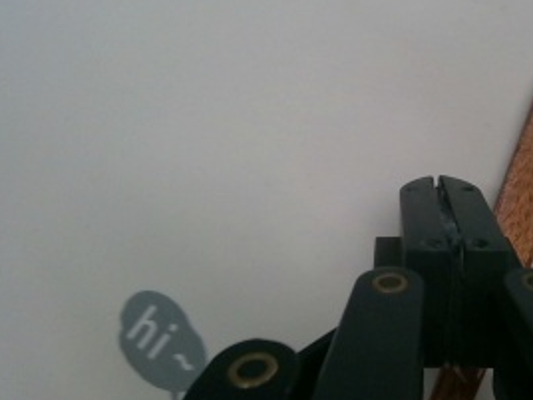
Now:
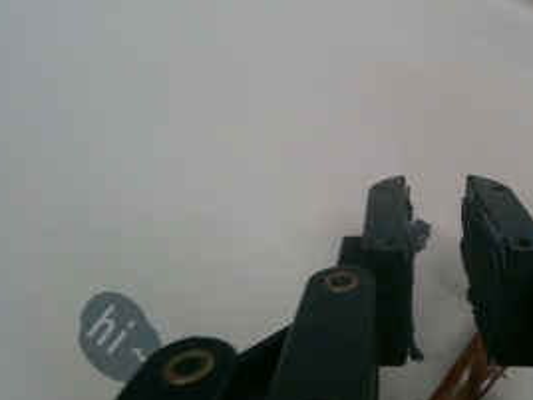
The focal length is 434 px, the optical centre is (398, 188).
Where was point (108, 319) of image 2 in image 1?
[149, 320]
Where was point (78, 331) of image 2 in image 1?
[118, 332]
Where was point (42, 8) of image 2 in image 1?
out of view
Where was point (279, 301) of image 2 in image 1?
[334, 308]
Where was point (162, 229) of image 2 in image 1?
[203, 223]
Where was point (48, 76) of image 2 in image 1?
[79, 50]
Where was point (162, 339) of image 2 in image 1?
[206, 345]
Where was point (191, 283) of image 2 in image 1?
[237, 284]
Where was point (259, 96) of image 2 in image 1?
[307, 74]
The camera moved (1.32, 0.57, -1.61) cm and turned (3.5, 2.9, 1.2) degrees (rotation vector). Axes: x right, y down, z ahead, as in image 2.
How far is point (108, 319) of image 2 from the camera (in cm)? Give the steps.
Same point in image 1: (149, 320)
Lens distortion: small
Corrected for the turn = (149, 320) rotated by (-3.5, -2.9, -1.2) degrees = (116, 360)
Parallax in y = 360 - 319 = 41 px
Pixels from centre = 360 - 188 = 172 px
Depth = (focal length * move down - pixels from centre * move ahead) / parallax = (434 * 0.57 - 172 * (-1.61)) / 41 = (247.38 - (-276.92)) / 41 = 524.3 / 41 = 12.8 cm
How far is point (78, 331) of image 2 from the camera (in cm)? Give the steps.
Same point in image 1: (118, 332)
Lens distortion: small
Corrected for the turn = (118, 332) rotated by (-3.5, -2.9, -1.2) degrees = (82, 374)
Parallax in y = 374 - 331 = 43 px
Pixels from centre = 374 - 188 = 186 px
Depth = (focal length * move down - pixels from centre * move ahead) / parallax = (434 * 0.57 - 186 * (-1.61)) / 43 = (247.38 - (-299.46)) / 43 = 546.84 / 43 = 12.7 cm
